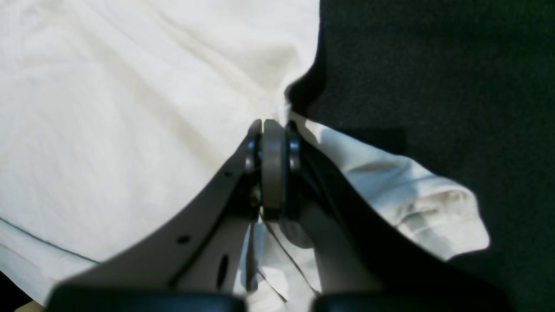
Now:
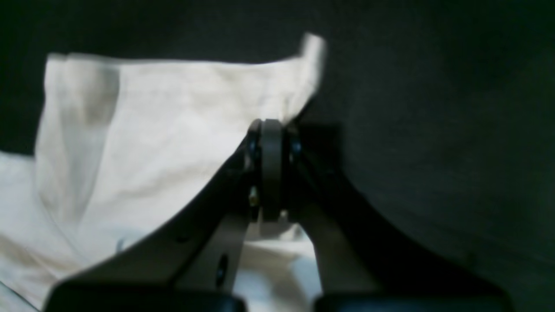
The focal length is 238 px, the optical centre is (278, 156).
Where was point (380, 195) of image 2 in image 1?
[351, 29]
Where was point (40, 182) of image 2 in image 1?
[82, 131]
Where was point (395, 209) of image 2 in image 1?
[370, 38]
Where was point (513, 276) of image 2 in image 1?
[529, 67]
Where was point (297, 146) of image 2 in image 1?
on the gripper
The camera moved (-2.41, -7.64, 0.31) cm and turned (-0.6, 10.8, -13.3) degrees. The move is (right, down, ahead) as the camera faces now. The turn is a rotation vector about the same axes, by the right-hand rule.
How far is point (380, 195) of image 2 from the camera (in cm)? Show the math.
Match in image 1: (351, 29)
Lens distortion: small
Corrected for the turn = (351, 29) rotated by (0.6, -10.8, 13.3) degrees = (331, 46)
Shift in y = 46 - 195 = -149 px
Pixels from centre = 46 - 156 = -110 px
Depth = (focal length * move down - pixels from centre * move ahead) / shift = (238 * (-7.64) - (-110) * 0.31) / (-149) = (-1818.32 - (-34.1)) / (-149) = -1784.22 / (-149) = 12.0 cm
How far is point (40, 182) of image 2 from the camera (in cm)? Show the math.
Match in image 1: (82, 131)
Lens distortion: small
Corrected for the turn = (82, 131) rotated by (0.6, -10.8, 13.3) degrees = (6, 64)
Shift in y = 64 - 182 = -118 px
Pixels from centre = 64 - 156 = -92 px
Depth = (focal length * move down - pixels from centre * move ahead) / shift = (238 * (-7.64) - (-92) * 0.31) / (-118) = (-1818.32 - (-28.52)) / (-118) = -1789.8 / (-118) = 15.2 cm
